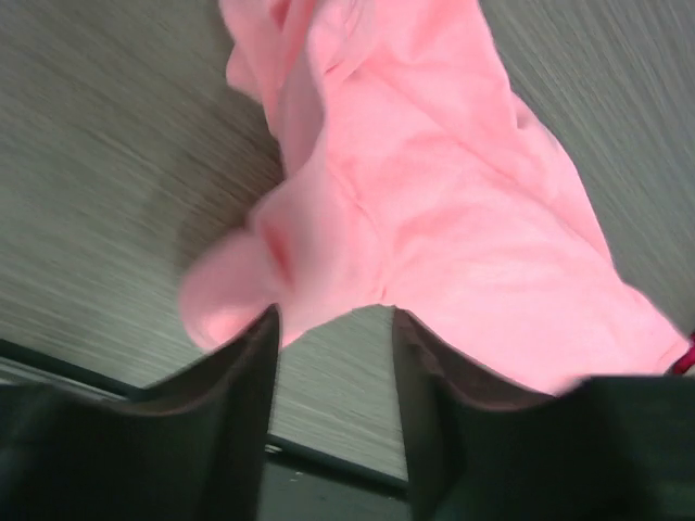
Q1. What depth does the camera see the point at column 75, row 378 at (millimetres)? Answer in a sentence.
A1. The camera is separated from the point at column 75, row 378 by 243 millimetres.

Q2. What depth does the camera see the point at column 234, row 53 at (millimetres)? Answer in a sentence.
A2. The camera is separated from the point at column 234, row 53 by 217 millimetres.

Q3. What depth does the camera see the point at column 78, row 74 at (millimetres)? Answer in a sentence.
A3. The camera is separated from the point at column 78, row 74 by 198 millimetres.

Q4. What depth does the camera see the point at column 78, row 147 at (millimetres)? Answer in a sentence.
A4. The camera is separated from the point at column 78, row 147 by 207 millimetres.

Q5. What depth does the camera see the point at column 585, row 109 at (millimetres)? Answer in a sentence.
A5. The camera is separated from the point at column 585, row 109 by 326 millimetres.

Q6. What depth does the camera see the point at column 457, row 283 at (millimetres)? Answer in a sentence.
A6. The camera is separated from the point at column 457, row 283 by 308 millimetres.

